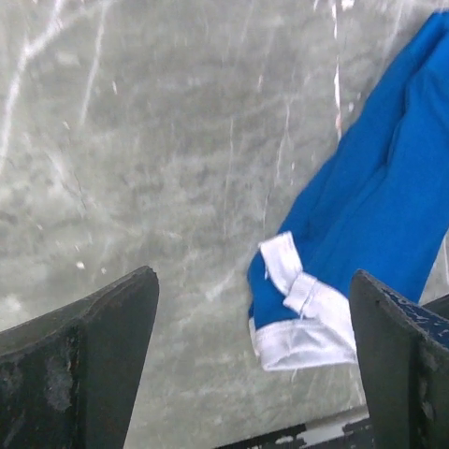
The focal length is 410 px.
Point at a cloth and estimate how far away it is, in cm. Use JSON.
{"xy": [378, 205], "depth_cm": 23.6}
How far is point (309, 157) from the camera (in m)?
0.238
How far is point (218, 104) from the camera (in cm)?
21.6
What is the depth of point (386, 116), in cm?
23.9
